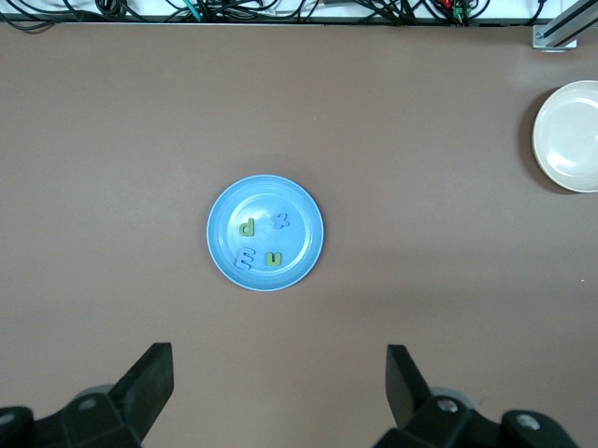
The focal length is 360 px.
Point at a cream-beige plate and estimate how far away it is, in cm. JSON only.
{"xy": [571, 136], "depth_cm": 66.1}
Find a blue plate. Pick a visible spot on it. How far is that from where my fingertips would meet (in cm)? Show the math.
Where the fingertips would meet: pixel (279, 364), depth ≈ 16.4 cm
Blue plate: pixel (265, 191), depth ≈ 63.8 cm
Forward = object depth - fingertip depth = 63.8 - 16.4 = 47.4 cm
Right of the fingertips ≈ -5.3 cm
Down from the fingertips ≈ -12.6 cm
Distance = √(forward² + right² + down²) = √(47.4² + (-5.3)² + (-12.6)²) = 49.3 cm
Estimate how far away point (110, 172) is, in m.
0.635
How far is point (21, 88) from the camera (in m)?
0.628
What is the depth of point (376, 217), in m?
0.654
